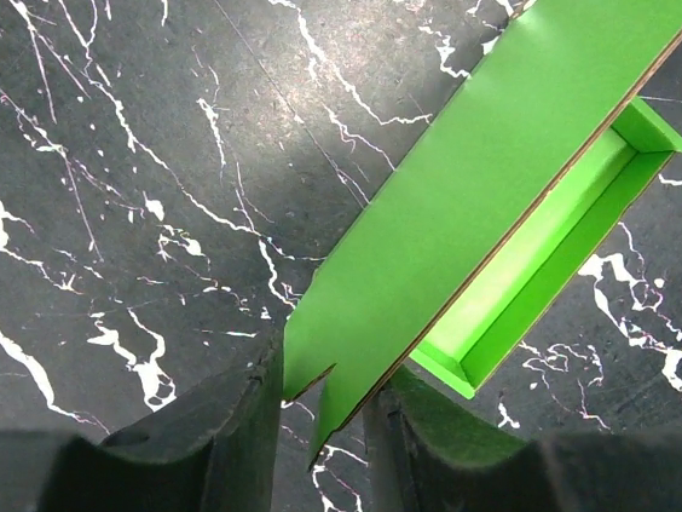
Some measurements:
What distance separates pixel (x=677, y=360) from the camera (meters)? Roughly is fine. 0.24 meters
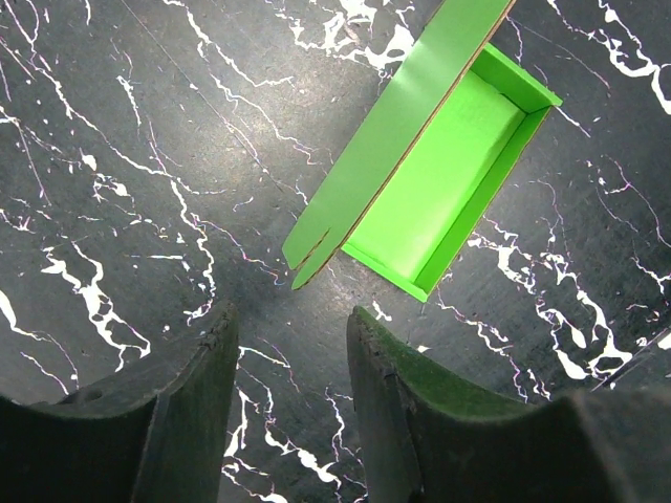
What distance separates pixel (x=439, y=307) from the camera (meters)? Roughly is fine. 0.28 meters
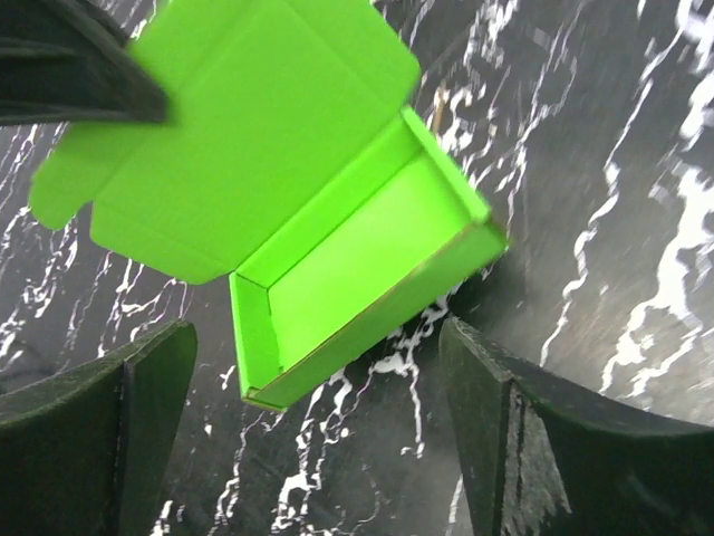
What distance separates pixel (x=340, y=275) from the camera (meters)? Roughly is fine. 0.24 meters
